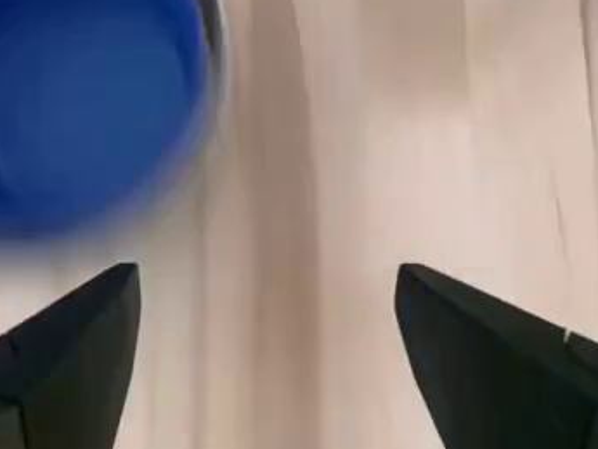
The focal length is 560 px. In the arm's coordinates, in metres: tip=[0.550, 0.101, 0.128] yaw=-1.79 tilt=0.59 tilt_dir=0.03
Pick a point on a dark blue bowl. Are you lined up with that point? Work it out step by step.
Dark blue bowl: pixel (45, 77)
Where the gripper would land: (298, 309)
Offset right in the image ≈ -0.106 m
Offset up in the image ≈ 0.100 m
Image right, in the arm's axes = (cos(yaw), sin(yaw)) = (cos(-1.79), sin(-1.79)) = (-0.217, -0.976)
Image up, in the arm's axes = (-sin(yaw), cos(yaw)) = (0.976, -0.217)
Move = offset right · image right + offset up · image up = -0.106 · (-0.217, -0.976) + 0.100 · (0.976, -0.217) = (0.121, 0.082) m
New position = tip + move = (0.550, 0.101) + (0.121, 0.082) = (0.671, 0.183) m
Distance to move = √(0.121² + 0.082²) = 0.146 m
Lined up (within 0.02 m)? 0.146 ≥ 0.02, so no
